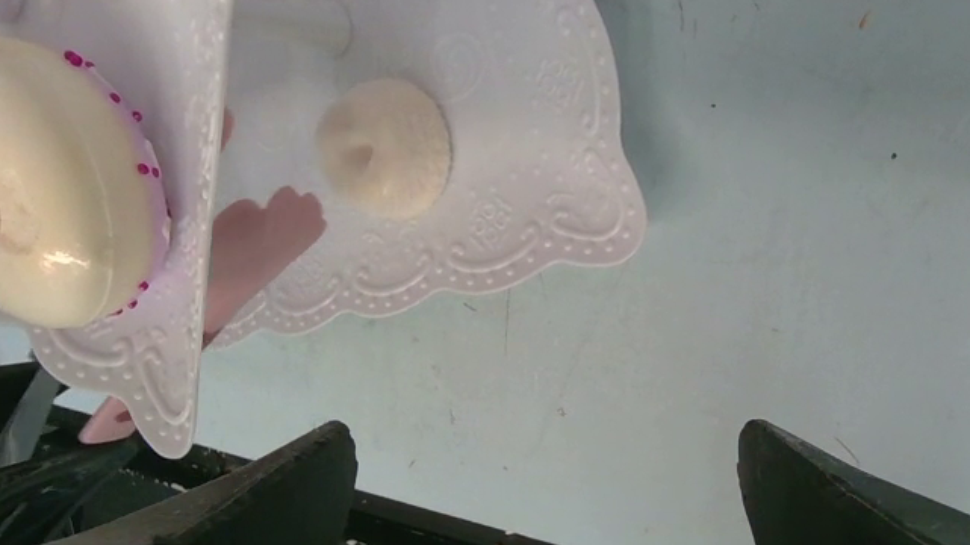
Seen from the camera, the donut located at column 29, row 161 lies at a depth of 13.8 cm.
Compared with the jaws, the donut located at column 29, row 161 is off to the left.
